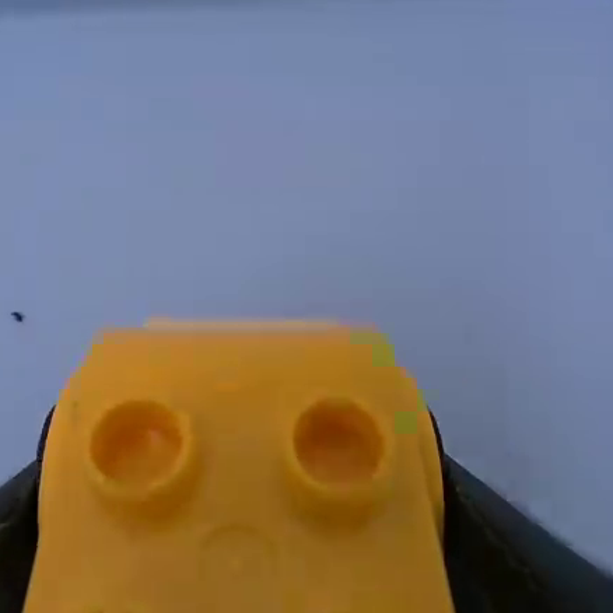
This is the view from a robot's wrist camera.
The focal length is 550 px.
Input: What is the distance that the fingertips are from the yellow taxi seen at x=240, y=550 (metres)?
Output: Approximately 0.028 m.
